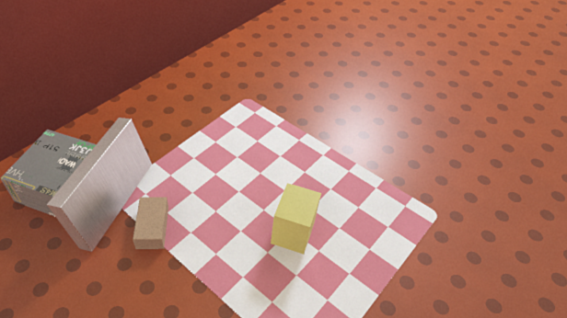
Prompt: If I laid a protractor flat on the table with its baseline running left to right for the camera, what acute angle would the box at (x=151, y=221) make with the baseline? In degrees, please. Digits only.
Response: 85

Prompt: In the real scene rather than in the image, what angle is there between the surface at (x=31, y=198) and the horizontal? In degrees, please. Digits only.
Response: 90

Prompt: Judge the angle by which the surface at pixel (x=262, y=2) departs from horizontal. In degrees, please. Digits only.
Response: 90

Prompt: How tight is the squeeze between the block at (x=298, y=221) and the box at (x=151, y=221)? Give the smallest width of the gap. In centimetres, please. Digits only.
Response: 12.8

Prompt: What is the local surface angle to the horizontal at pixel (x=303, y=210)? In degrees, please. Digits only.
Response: 0

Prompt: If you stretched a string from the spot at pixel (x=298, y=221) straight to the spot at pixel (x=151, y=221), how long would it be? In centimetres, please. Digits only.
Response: 17.6

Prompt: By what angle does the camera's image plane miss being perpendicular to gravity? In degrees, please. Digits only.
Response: 42

